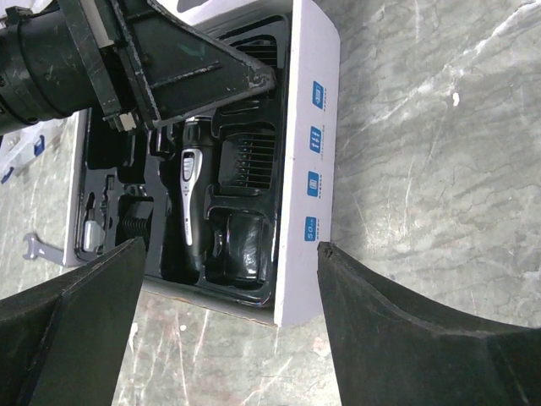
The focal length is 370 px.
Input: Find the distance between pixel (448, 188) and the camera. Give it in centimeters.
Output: Depth: 22.6 centimeters.
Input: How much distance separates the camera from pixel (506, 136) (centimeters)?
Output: Approximately 21.2 centimeters.
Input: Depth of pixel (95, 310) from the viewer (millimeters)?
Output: The depth is 97 millimeters.
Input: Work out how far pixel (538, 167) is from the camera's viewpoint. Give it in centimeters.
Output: I'd say 20.3 centimeters.
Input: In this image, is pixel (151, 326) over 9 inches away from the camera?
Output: yes
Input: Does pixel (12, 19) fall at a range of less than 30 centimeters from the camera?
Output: yes
